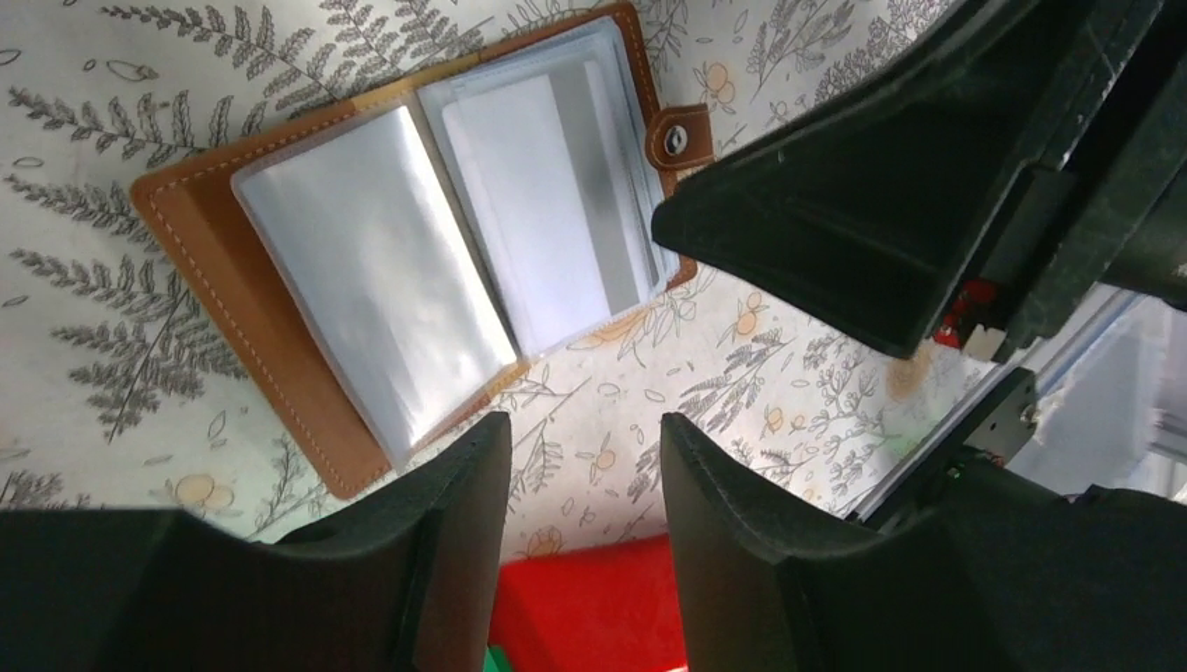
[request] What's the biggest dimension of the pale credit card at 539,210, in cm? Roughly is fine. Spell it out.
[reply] nine centimetres
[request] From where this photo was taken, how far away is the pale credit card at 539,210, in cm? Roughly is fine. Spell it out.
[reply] twenty centimetres
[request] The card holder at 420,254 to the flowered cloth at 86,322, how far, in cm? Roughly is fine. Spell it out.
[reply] nine centimetres
